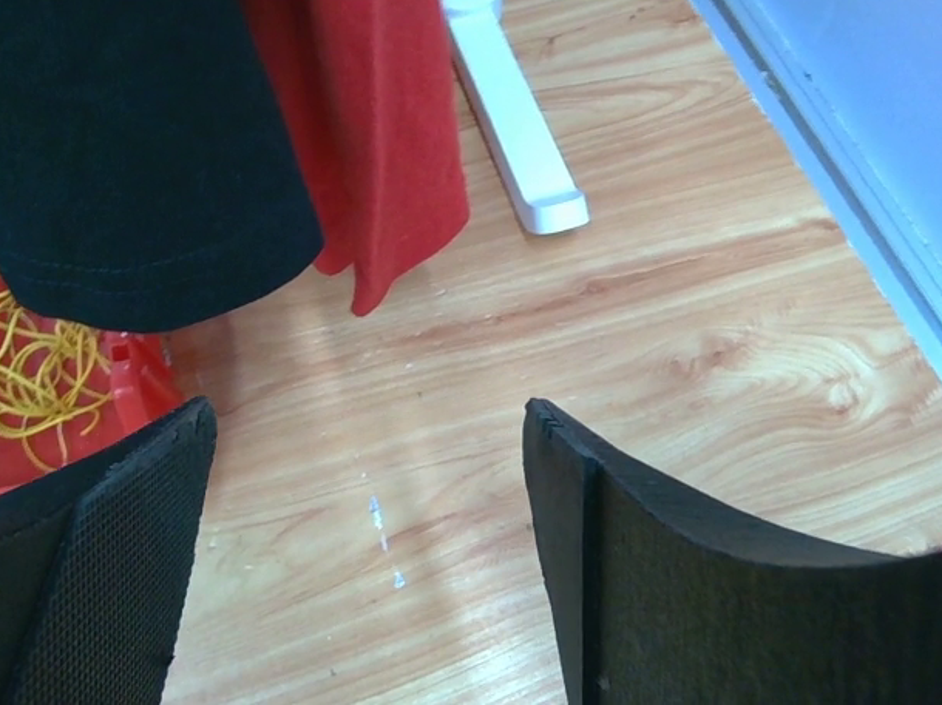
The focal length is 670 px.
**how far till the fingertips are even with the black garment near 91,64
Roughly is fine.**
Moving straight along its axis, the tool tip reaches the level of the black garment near 91,64 after 4 cm.

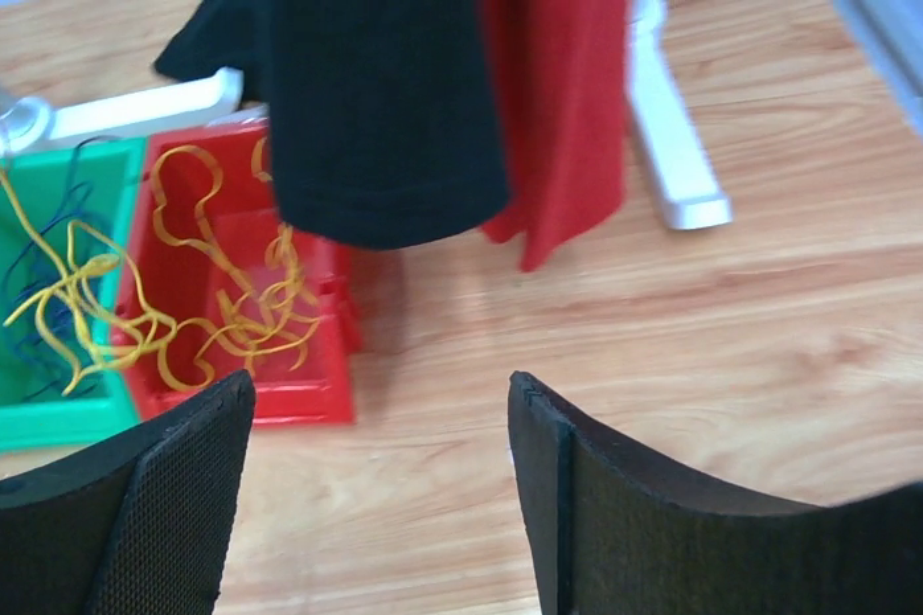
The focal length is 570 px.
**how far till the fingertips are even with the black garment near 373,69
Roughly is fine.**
Moving straight along its axis, the tool tip reaches the level of the black garment near 373,69 after 6 cm.

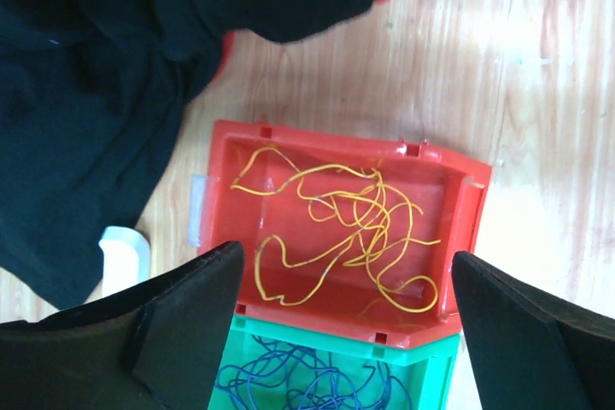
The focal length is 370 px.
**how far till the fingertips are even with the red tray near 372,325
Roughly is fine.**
Moving straight along its axis, the tool tip reaches the level of the red tray near 372,325 after 1 cm.

